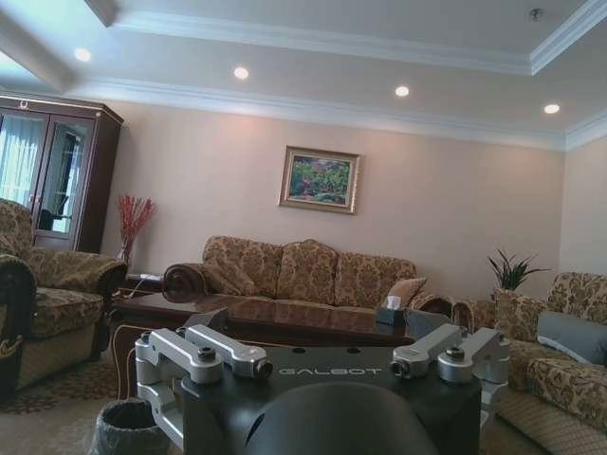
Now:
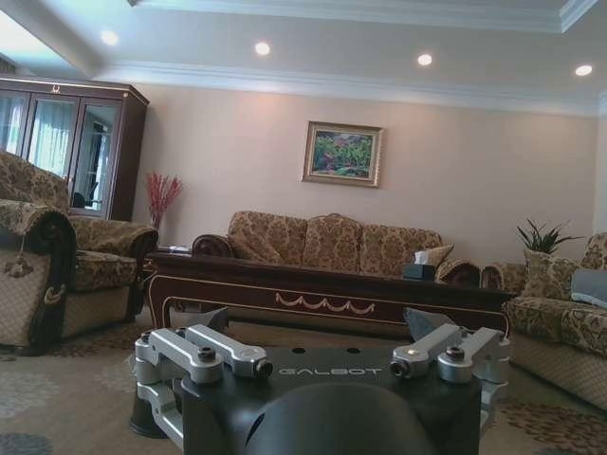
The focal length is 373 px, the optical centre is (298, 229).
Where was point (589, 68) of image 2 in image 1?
[557, 107]
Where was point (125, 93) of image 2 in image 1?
[98, 112]
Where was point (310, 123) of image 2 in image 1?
[288, 148]
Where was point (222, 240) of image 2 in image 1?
[195, 270]
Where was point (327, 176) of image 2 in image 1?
[304, 202]
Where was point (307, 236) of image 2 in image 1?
[283, 263]
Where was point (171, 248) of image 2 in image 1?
[141, 277]
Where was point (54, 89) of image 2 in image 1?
[22, 105]
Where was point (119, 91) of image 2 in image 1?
[92, 110]
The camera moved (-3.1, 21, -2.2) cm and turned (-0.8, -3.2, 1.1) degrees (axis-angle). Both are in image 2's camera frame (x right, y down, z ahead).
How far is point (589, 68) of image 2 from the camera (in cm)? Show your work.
Match in image 1: (557, 107)
Lens distortion: small
With the camera's turn undone = (557, 107) rotated by (0.8, 3.2, -1.1) degrees = (588, 91)
Shift in y = 91 − 68 = 23 px
Pixels from centre = 91 − 229 = -138 px
Depth = (focal length × move down − pixels from centre × move ahead) ÷ shift = (373 × 21 − (-138) × (-2.2)) ÷ 23 = (7833 − 303.6) ÷ 23 = 7529.4 ÷ 23 = 327.4 cm
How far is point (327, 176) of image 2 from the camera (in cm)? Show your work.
Match in image 1: (304, 202)
Lens distortion: small
With the camera's turn undone = (304, 202) rotated by (0.8, 3.2, -1.1) degrees = (324, 196)
Shift in y = 196 − 176 = 20 px
Pixels from centre = 196 − 229 = -33 px
Depth = (focal length × move down − pixels from centre × move ahead) ÷ shift = (373 × 21 − (-33) × (-2.2)) ÷ 20 = (7833 − 72.6) ÷ 20 = 7760.4 ÷ 20 = 388.0 cm
